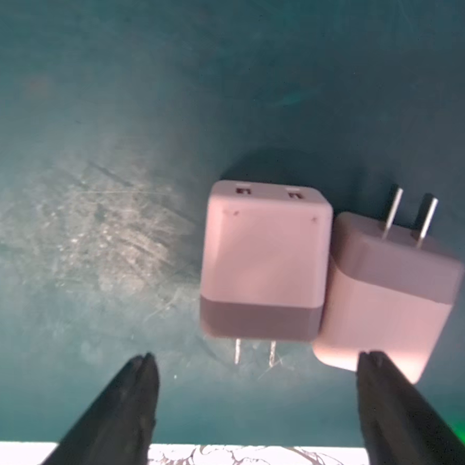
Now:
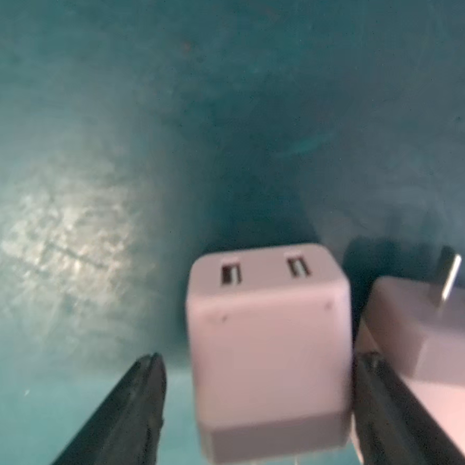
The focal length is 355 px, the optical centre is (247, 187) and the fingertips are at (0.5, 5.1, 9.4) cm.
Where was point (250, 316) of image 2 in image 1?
[255, 215]
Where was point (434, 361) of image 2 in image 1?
[374, 266]
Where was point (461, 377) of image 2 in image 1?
[395, 283]
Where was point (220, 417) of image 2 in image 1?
[219, 294]
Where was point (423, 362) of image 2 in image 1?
[365, 266]
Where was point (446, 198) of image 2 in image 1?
[405, 151]
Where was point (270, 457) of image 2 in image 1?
[255, 338]
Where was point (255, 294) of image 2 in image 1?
[261, 201]
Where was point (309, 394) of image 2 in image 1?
[291, 289]
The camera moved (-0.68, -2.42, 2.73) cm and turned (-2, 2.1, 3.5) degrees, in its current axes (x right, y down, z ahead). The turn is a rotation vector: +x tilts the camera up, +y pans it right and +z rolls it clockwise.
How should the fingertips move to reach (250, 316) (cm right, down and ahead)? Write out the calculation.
Match in image 1: (255, 215)
Lens distortion: small
Corrected for the turn = (255, 215) rotated by (2, -2.1, -3.5) degrees = (243, 202)
Shift in y = 202 - 316 = -114 px
Pixels from centre = 202 - 187 = 15 px
Depth = (focal length * move down - pixels from centre * move ahead) / shift = (355 * (-2.42) - 15 * 2.73) / (-114) = (-859.1 - 40.95) / (-114) = -900.05 / (-114) = 7.9 cm
Right of the camera ≈ 0.1 cm
Down from the camera ≈ 2.7 cm
From the fingertips = (right, down, depth) - fingertips = (0.1, 2.7, 7.9) - (0.5, 5.1, 9.4) = (-0.4, -2.4, -1.5) cm
Would the fingertips close on that exact spot? no
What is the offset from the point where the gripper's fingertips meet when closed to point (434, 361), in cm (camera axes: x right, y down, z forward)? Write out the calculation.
Match in image 1: (374, 266)
Lens distortion: small
Corrected for the turn = (374, 266) rotated by (2, -2.1, -3.5) degrees = (363, 245)
Shift in y = 245 - 361 = -116 px
Pixels from centre = 245 - 187 = 58 px
Depth = (focal length * move down - pixels from centre * move ahead) / shift = (355 * (-2.42) - 58 * 2.73) / (-116) = (-859.1 - 158.34) / (-116) = -1017.44 / (-116) = 8.8 cm
Right of the camera ≈ 4.7 cm
Down from the camera ≈ 4.0 cm
From the fingertips = (right, down, depth) - fingertips = (4.7, 4.0, 8.8) - (0.5, 5.1, 9.4) = (4.2, -1.1, -0.6) cm
Would the fingertips close on that exact spot? maybe
